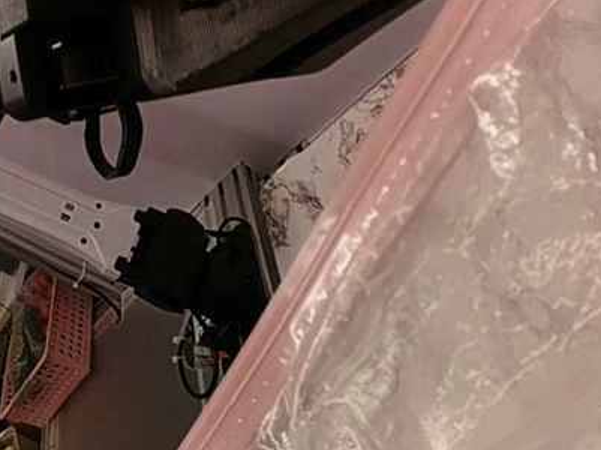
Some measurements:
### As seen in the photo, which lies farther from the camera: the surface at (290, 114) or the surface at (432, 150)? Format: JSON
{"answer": "surface at (290, 114)"}

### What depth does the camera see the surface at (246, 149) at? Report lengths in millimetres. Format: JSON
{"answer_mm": 695}

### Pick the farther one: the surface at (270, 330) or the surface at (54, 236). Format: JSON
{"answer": "surface at (54, 236)"}

